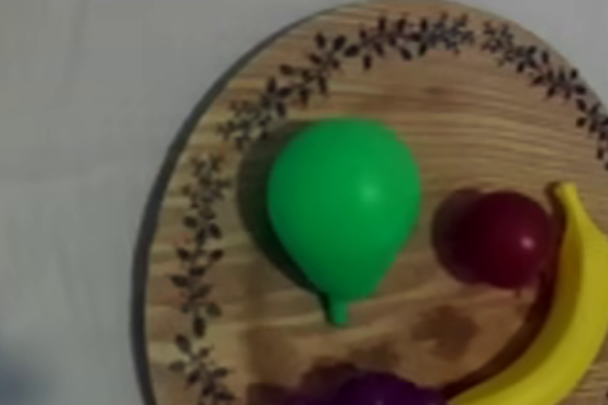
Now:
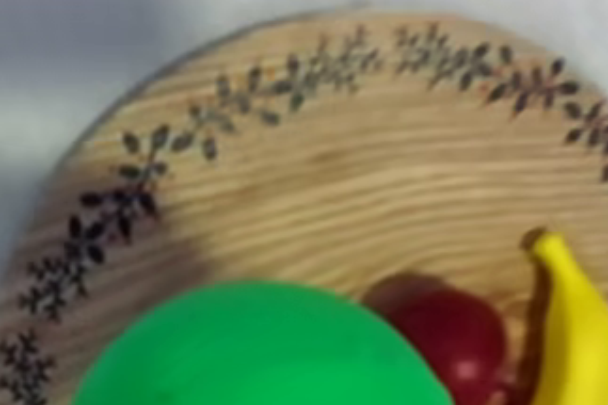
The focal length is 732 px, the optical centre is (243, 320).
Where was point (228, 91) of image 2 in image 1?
[384, 28]
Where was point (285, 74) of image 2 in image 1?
[418, 29]
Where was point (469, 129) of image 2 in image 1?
[520, 99]
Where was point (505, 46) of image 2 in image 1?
[544, 51]
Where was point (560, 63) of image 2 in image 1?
[575, 71]
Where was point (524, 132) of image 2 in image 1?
[552, 111]
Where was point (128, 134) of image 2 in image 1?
[319, 34]
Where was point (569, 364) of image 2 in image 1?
[582, 268]
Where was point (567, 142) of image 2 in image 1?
[577, 124]
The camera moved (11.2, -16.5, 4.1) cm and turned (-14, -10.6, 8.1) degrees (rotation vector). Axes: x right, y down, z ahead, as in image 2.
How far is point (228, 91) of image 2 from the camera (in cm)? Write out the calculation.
Same point in image 1: (384, 28)
Lens distortion: too large to triangulate
Depth: about 24.9 cm
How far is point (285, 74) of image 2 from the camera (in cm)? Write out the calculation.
Same point in image 1: (418, 29)
Lens distortion: too large to triangulate
Depth: about 25.0 cm
